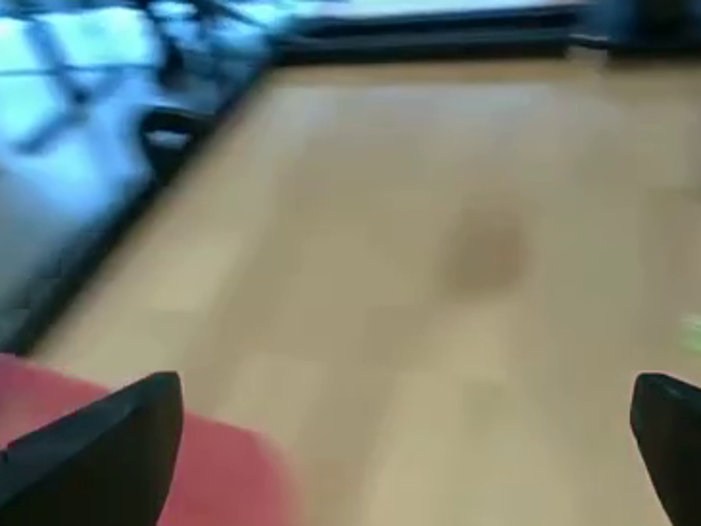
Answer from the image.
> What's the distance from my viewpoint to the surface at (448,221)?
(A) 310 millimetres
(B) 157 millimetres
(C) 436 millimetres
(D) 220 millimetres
(C) 436 millimetres
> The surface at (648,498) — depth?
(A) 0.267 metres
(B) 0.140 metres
(A) 0.267 metres
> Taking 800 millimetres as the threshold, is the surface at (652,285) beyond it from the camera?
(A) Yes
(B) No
(B) No
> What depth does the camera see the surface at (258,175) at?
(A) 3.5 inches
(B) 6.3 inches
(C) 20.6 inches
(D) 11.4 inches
(C) 20.6 inches
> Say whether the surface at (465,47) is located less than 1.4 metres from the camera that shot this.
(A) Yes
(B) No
(A) Yes
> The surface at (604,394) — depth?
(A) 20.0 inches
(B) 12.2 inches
(B) 12.2 inches
